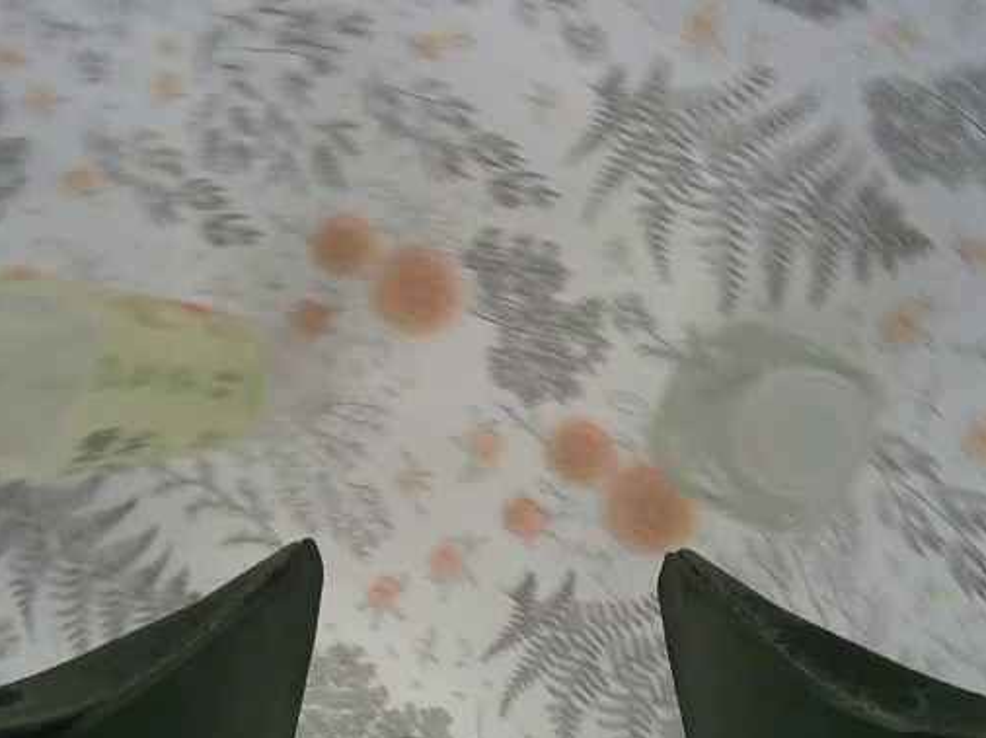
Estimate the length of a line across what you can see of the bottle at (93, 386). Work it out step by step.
Physical size ≈ 5.1 cm
Edge pixels: (81, 469), (107, 292)
Size in pixels = √((107 - 81)² + (469 - 292)²) = 179 px
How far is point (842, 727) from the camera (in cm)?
7.2
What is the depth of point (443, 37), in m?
0.347
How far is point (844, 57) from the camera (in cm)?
32.0
